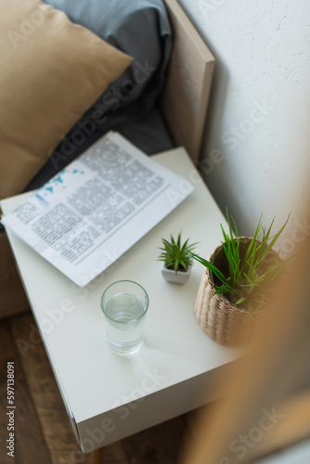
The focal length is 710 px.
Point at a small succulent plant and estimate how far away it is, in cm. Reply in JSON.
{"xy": [176, 253], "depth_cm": 120.9}
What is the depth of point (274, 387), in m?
0.616
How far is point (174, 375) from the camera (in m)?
1.136
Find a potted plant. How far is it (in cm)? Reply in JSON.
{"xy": [237, 283], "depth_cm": 109.0}
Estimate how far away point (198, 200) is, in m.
1.332
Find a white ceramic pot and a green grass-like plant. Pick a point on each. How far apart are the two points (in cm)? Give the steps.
White ceramic pot: pixel (174, 276), depth ~ 120.9 cm
Green grass-like plant: pixel (248, 265), depth ~ 111.4 cm
Gap across the image ~ 11.5 cm
Depth gap = 120.9 - 111.4 = 9.5 cm
Total distance = sqrt(gap across the image**2 + depth gap**2) = sqrt(11.5**2 + 9.5**2) = 14.9 cm
